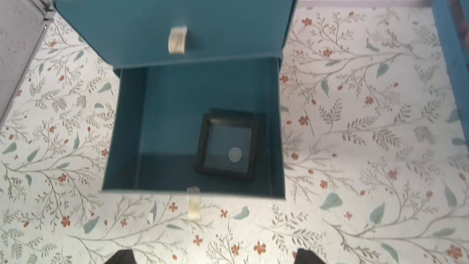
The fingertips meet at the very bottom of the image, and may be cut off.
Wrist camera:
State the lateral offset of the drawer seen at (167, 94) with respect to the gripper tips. To be in line with the drawer seen at (167, 94), the fingertips should slide 2.8 in to the left.
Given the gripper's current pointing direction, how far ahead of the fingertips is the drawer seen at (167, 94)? For the fingertips to be even with the drawer seen at (167, 94), the arm must advance 8.8 in.
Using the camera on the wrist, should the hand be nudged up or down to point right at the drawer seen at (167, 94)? In image space, the end effector points at the drawer seen at (167, 94) after moving up.
